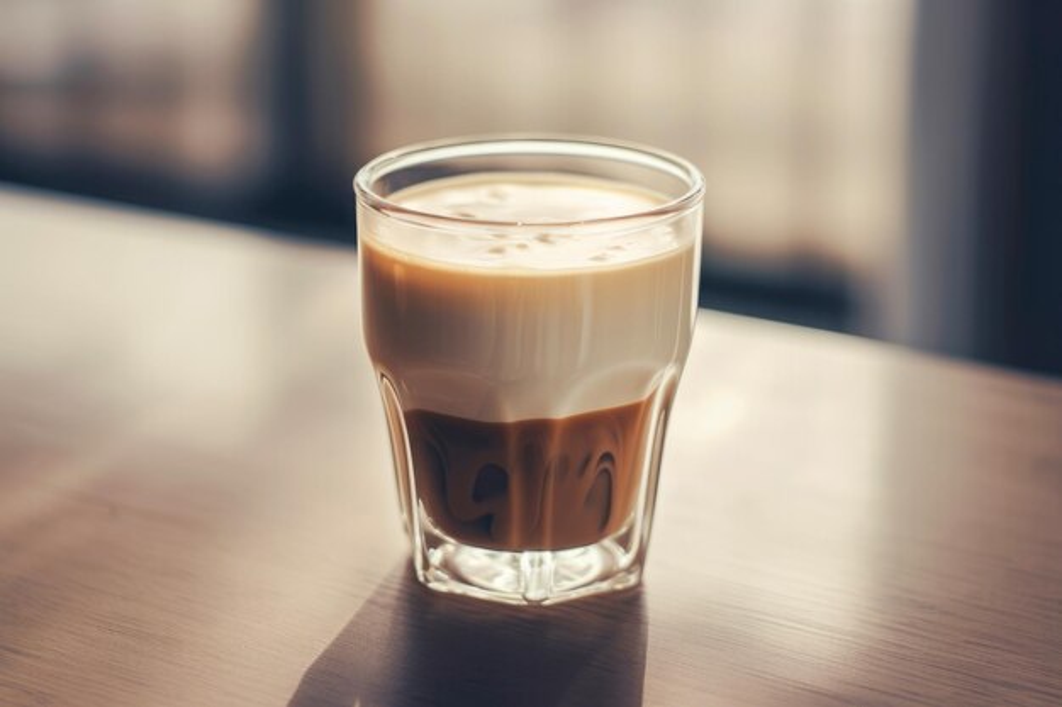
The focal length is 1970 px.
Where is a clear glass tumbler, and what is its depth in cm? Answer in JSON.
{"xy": [528, 353], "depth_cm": 40.4}
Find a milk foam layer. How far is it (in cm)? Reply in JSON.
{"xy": [526, 297], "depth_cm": 39.9}
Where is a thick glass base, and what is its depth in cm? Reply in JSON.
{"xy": [526, 568], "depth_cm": 42.3}
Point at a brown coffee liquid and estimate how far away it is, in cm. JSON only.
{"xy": [530, 475], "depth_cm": 41.9}
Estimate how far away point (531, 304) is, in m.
0.399
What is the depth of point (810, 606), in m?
0.425
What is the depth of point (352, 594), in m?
0.426
